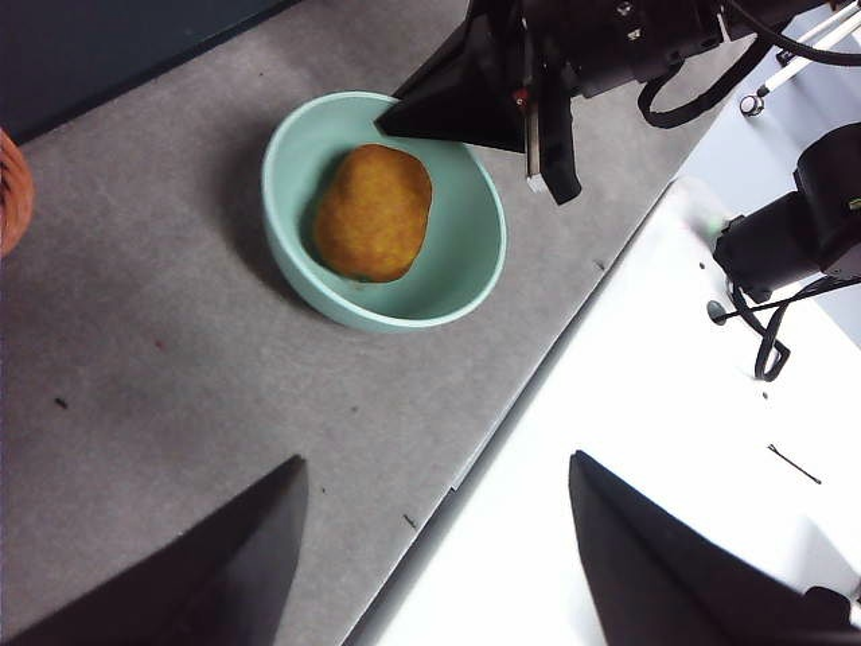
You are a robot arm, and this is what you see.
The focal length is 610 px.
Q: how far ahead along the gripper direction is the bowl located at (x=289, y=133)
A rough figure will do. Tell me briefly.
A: Estimated 7 in.
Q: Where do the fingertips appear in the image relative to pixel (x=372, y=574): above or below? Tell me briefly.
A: In the image, the fingertips are above pixel (x=372, y=574).
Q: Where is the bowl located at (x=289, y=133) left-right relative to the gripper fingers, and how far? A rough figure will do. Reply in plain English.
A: Roughly 3 in to the left for the bowl located at (x=289, y=133).
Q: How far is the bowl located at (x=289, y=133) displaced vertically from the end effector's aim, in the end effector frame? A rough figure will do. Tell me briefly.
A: 2 in up in the wrist view.
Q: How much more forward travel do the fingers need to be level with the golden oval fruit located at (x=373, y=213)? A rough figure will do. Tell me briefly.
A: I'd say 7 in.
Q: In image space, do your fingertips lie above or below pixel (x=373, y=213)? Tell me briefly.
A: In the frame, the fingertips are below pixel (x=373, y=213).
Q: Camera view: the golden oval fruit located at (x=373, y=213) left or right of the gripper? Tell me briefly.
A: The golden oval fruit located at (x=373, y=213)? left.
